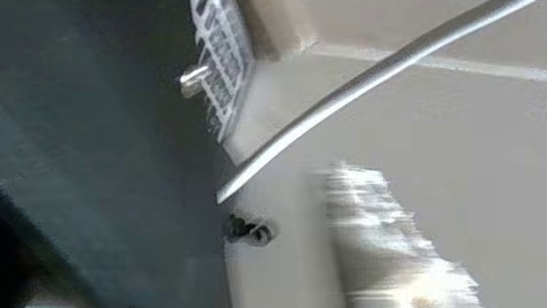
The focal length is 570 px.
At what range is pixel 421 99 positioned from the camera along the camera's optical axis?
16.80 inches

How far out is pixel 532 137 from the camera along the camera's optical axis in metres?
0.40

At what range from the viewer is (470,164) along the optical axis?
1.329 feet

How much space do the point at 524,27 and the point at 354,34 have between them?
0.11 meters

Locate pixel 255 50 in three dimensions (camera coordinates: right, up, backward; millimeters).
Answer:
(-16, 82, -468)

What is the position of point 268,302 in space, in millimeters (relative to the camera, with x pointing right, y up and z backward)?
(-4, -106, -404)

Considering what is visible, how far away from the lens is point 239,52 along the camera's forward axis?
0.45 m

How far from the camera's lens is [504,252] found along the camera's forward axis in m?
0.38

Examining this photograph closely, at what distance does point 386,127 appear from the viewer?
427mm

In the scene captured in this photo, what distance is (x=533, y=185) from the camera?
39.1 cm

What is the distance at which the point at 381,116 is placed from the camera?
43.1cm

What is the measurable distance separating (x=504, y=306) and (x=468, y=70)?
0.16 meters

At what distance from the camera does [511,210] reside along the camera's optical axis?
0.39 m

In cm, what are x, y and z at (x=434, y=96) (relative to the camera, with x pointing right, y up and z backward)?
(11.0, 3.8, -42.5)
